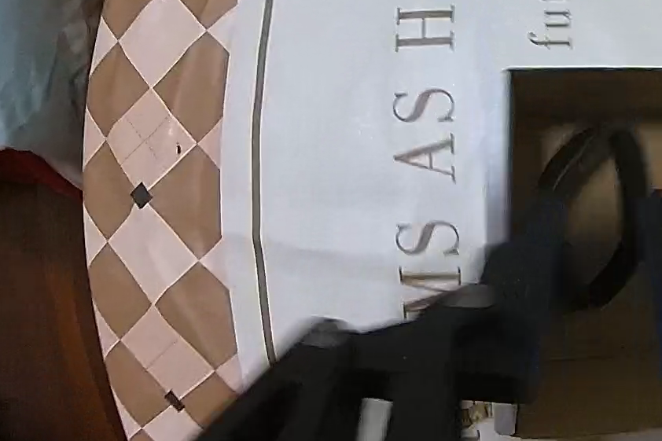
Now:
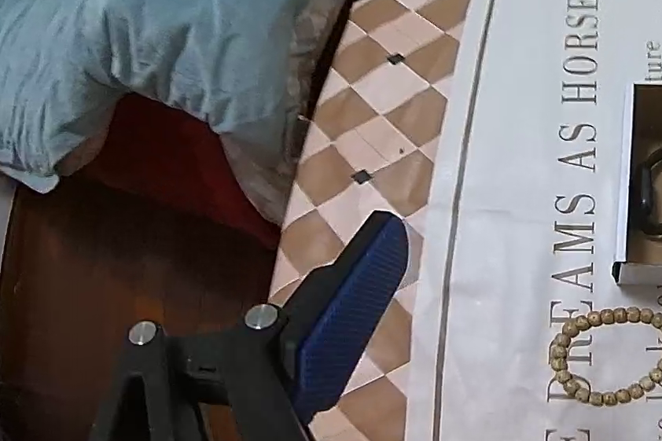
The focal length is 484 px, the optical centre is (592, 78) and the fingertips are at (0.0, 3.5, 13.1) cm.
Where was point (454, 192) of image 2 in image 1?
[252, 219]
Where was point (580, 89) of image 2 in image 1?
[426, 21]
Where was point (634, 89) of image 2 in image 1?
[511, 74]
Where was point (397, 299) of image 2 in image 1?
[217, 374]
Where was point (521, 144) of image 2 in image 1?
[337, 130]
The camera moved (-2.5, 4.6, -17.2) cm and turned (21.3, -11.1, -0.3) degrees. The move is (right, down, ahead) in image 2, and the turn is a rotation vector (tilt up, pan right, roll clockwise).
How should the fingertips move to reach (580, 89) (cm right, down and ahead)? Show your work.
In image 1: (426, 21)
Lens distortion: small
Corrected for the turn = (426, 21) rotated by (-21.3, 11.1, 0.3) degrees = (523, 202)
Disparity in y = 202 − 89 = 113 px
Pixels from centre = 202 − 78 = 124 px
Depth = (focal length × move down − pixels from centre × move ahead) / disparity = (484 × 4.6 − 124 × (-17.2)) / 113 = (2226.4 − (-2132.8)) / 113 = 4359.2 / 113 = 38.6 cm
Right of the camera = (x − centre x) × depth / focal length = (580 − 592) × 38.6 / 484 = -1.0 cm
Down from the camera = (y − centre y) × depth / focal length = (89 − 78) × 38.6 / 484 = 0.9 cm
From the fingertips = (right, down, depth) − fingertips = (-1.0, 0.9, 38.6) − (0.0, 3.5, 13.1) = (-1.0, -2.6, 25.5) cm
Between the fingers? no
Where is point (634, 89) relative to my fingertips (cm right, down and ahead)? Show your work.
In image 1: (511, 74)
Lens distortion: small
Corrected for the turn = (511, 74) rotated by (-21.3, 11.1, 0.3) degrees = (604, 261)
Disparity in y = 261 − 89 = 172 px
Pixels from centre = 261 − 78 = 183 px
Depth = (focal length × move down − pixels from centre × move ahead) / disparity = (484 × 4.6 − 183 × (-17.2)) / 172 = (2226.4 − (-3147.6)) / 172 = 5374 / 172 = 31.2 cm
Right of the camera = (x − centre x) × depth / focal length = (634 − 592) × 31.2 / 484 = 2.7 cm
Down from the camera = (y − centre y) × depth / focal length = (89 − 78) × 31.2 / 484 = 0.7 cm
From the fingertips = (right, down, depth) − fingertips = (2.7, 0.7, 31.2) − (0.0, 3.5, 13.1) = (2.7, -2.8, 18.1) cm
Between the fingers? no
